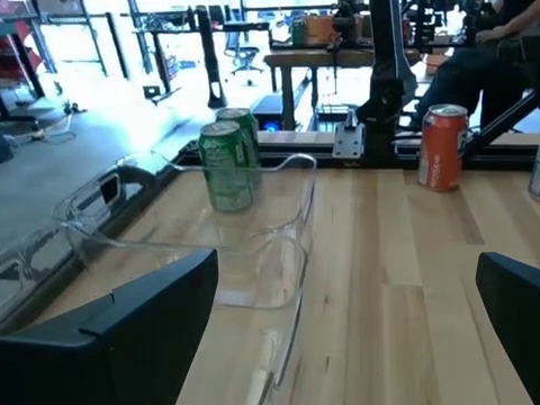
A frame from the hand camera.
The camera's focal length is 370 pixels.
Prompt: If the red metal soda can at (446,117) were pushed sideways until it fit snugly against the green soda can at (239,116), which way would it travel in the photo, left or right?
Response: Left

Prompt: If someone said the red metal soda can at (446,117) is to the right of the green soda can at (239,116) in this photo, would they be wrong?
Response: No

